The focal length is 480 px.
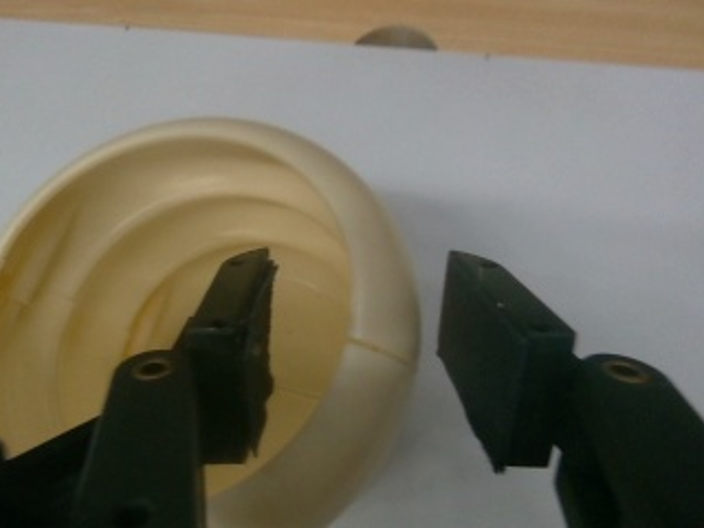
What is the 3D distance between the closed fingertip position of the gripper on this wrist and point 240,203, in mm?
44

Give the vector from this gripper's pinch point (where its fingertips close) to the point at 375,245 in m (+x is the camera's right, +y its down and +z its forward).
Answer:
(0.006, -0.010, -0.013)

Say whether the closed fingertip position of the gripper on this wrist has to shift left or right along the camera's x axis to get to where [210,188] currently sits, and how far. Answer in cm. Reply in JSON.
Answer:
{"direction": "left", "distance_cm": 3.6}

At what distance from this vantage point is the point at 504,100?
0.742 feet

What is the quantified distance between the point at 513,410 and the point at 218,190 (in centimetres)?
8.7

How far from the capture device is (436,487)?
0.538 feet

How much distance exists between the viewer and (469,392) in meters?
0.091

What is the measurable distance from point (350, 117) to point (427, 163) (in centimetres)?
4.4

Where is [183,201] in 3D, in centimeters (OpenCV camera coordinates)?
(-4.5, -1.7, 12.5)

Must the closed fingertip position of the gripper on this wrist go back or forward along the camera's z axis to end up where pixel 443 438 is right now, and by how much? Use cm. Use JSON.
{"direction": "forward", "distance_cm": 5.7}

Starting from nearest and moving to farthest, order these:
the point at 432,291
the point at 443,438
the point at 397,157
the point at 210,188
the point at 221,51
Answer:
the point at 210,188 < the point at 443,438 < the point at 432,291 < the point at 397,157 < the point at 221,51

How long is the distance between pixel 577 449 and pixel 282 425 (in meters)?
0.120

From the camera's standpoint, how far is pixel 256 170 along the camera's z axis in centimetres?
11.9

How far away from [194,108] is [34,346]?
0.163 m

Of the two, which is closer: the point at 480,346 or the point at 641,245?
the point at 480,346

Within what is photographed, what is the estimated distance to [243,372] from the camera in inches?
2.74

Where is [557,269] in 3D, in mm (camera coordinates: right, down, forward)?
(79, 2, 192)

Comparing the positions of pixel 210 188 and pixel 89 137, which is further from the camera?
pixel 89 137

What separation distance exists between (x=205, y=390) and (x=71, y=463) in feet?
0.065

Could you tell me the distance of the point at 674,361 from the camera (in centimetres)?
17.6

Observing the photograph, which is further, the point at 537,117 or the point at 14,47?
the point at 14,47

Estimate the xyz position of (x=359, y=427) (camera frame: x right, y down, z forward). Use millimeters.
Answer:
(1, 29, 85)

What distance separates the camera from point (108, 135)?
23.3 centimetres

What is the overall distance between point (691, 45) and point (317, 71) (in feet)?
0.613

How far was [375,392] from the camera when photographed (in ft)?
0.307

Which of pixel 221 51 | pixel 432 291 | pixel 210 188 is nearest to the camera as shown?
pixel 210 188

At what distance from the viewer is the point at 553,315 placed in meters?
0.078
